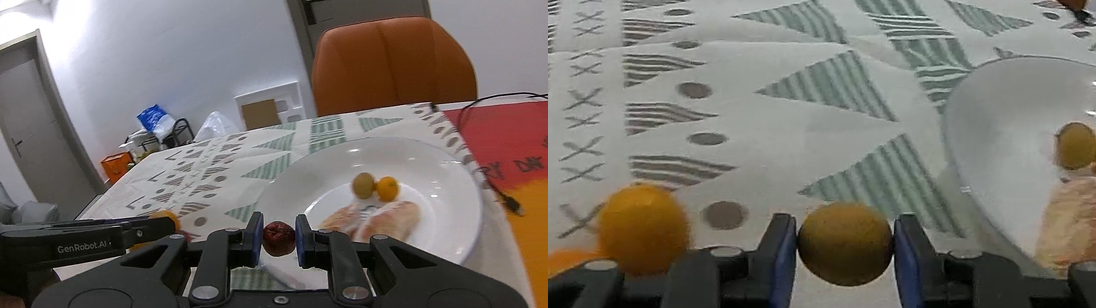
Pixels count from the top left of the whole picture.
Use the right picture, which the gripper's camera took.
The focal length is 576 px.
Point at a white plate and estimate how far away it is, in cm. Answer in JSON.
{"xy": [999, 100], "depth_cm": 32.3}
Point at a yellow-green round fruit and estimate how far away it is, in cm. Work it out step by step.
Location: (844, 246)
Edge pixels: (844, 203), (844, 287)
Size in the image = 287 - 203 = 84 px
Physical size ~ 2.1 cm
Distance = focal length * physical size / size in the image = 576 * 2.1 / 84 = 14.4 cm
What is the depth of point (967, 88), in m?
0.30
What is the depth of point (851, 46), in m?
0.38
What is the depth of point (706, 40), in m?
0.36
